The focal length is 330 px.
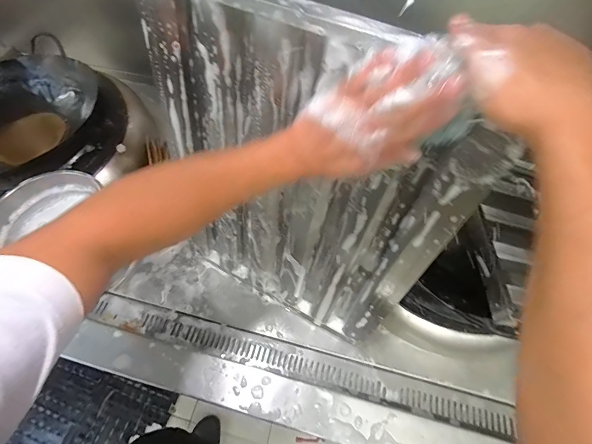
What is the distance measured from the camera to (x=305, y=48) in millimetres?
355

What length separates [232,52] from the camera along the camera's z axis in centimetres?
39.7

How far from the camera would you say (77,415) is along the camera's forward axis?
1.206m

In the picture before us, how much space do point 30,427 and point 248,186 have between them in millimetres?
1425

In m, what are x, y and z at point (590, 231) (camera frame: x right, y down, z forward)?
(0.155, 0.004, 0.181)

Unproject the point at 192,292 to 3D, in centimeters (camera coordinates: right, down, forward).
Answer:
(-24.5, 16.5, 77.5)

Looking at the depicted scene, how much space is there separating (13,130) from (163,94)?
0.689m

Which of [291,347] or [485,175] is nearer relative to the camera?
[485,175]

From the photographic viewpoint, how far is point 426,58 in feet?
0.877

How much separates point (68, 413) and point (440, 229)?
145.7 centimetres

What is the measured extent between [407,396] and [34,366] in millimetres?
676

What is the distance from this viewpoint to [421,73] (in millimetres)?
273

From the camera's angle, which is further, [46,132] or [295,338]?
[46,132]

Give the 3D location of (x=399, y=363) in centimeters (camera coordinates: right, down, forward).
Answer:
(22.0, 30.0, 73.3)

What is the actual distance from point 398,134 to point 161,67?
1.093 ft

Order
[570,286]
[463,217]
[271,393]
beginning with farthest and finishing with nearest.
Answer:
[271,393], [463,217], [570,286]

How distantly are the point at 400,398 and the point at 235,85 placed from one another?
673 millimetres

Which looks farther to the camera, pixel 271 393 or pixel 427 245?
pixel 271 393

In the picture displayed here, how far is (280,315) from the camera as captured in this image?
0.768 metres

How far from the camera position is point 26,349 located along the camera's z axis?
224 millimetres

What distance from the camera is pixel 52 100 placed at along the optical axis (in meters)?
0.869

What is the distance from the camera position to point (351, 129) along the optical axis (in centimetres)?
33.1

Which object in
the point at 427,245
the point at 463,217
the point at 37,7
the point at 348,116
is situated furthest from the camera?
the point at 37,7
